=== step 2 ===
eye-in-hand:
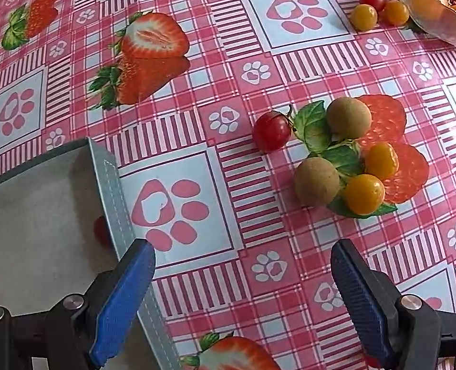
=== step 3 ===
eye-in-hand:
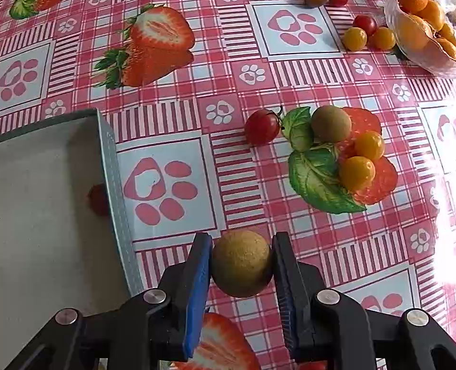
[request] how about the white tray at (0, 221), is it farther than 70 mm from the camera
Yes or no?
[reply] Yes
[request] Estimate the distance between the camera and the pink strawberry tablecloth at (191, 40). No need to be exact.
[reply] ~214 mm
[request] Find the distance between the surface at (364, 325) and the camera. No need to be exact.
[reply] ~66 mm
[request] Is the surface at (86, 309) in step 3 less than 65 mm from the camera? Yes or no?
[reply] No
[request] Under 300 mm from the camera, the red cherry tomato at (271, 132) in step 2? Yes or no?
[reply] Yes
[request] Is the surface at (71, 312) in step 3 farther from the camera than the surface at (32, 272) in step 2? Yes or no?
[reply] No
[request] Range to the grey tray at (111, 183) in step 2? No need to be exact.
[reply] ~159 mm
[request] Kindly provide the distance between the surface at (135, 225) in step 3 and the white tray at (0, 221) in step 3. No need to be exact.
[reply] ~111 mm
